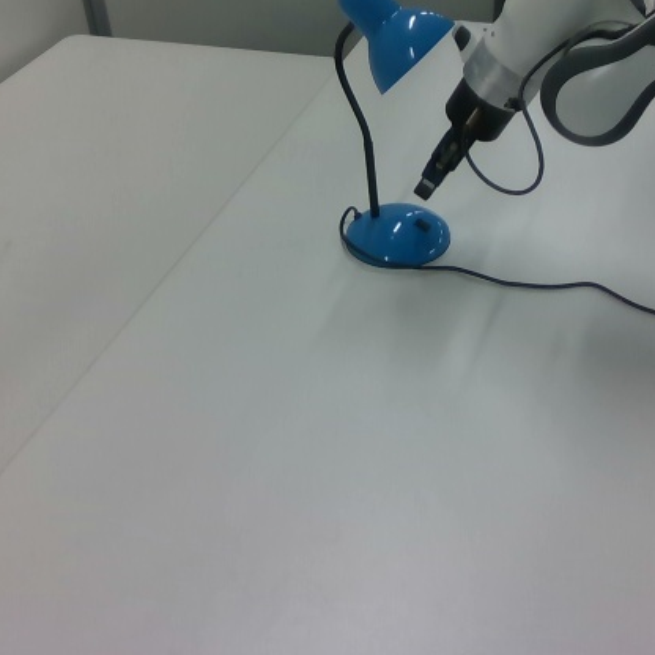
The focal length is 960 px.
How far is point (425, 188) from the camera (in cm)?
120.7
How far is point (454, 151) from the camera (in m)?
1.132
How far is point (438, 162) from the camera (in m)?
1.125
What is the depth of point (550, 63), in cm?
104.3
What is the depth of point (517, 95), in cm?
106.3
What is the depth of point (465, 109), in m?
1.100
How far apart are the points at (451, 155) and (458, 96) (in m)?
0.068
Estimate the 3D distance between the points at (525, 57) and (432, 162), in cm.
16.7
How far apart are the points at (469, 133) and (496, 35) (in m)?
0.120
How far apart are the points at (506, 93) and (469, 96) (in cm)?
4.6
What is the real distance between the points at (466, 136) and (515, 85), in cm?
9.0
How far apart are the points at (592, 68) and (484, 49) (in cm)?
16.1
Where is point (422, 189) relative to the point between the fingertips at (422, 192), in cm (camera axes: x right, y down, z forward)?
-0.2, -0.2, -1.7
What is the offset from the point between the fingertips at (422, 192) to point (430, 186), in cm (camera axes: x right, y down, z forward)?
0.7, -0.6, -2.7
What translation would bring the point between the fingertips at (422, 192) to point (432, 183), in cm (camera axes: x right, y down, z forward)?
0.9, -0.9, -3.1
